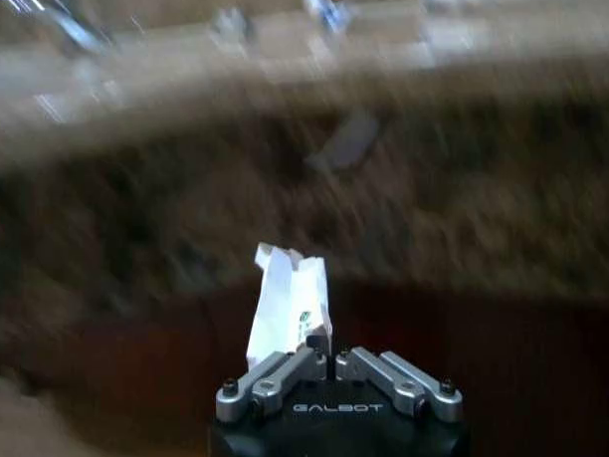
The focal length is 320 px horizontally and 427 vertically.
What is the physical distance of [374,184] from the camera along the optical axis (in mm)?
359

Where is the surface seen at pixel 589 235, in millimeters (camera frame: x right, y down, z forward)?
(273, 5, 302)

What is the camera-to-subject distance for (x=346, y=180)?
36.7 centimetres

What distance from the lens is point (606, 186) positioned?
11.34 inches

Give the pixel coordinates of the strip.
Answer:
(286, 303)

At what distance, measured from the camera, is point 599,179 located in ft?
0.943

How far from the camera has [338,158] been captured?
0.359m

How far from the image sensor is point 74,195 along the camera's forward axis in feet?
1.164

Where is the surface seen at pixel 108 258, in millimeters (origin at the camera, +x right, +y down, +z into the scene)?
(-243, 28, 405)

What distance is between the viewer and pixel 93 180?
1.145 feet

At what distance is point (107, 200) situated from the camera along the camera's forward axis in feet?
1.199

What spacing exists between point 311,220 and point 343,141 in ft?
0.287
